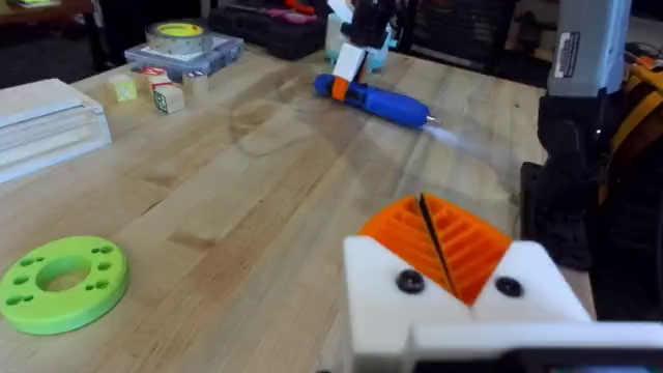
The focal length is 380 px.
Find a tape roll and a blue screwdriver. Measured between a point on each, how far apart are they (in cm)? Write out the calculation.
Tape roll: at (176, 37), depth ≈ 65.1 cm
Blue screwdriver: at (395, 107), depth ≈ 60.6 cm
Gap in the image plane ≈ 39.1 cm
Depth gap = 65.1 - 60.6 = 4.5 cm
Distance = sqrt(gap in the image plane^2 + depth gap^2) = sqrt(39.1^2 + 4.5^2) = 39.4 cm
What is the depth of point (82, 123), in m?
0.46
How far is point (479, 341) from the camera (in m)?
0.09
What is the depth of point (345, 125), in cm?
60.0
